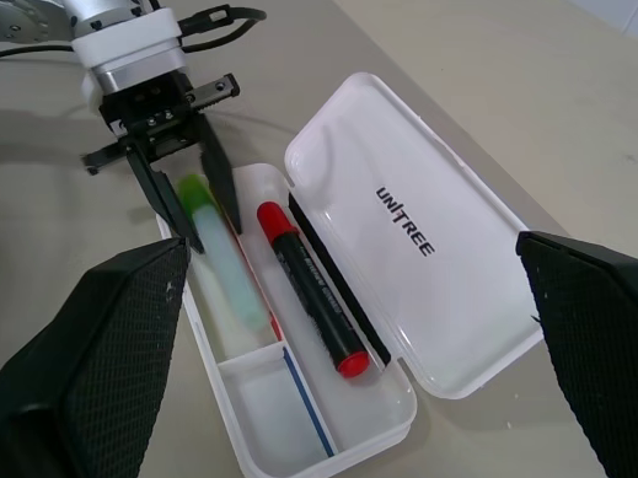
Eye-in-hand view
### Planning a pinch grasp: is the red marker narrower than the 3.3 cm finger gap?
Yes.

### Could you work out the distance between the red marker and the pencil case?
Approximately 6.7 cm.

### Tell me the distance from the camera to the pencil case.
Approximately 26.4 cm.

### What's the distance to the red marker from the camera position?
Approximately 27.4 cm.

